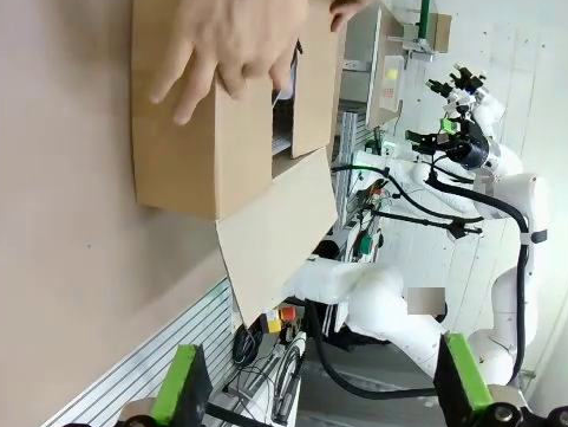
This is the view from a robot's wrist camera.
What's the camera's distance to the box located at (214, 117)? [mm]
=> The box located at (214, 117) sits about 362 mm away.
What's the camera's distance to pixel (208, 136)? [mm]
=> Pixel (208, 136) sits about 371 mm away.
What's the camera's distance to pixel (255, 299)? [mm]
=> Pixel (255, 299) sits about 470 mm away.
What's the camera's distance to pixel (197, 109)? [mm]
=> Pixel (197, 109) sits about 366 mm away.
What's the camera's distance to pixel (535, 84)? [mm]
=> Pixel (535, 84) sits about 2418 mm away.
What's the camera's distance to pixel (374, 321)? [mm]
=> Pixel (374, 321) sits about 909 mm away.
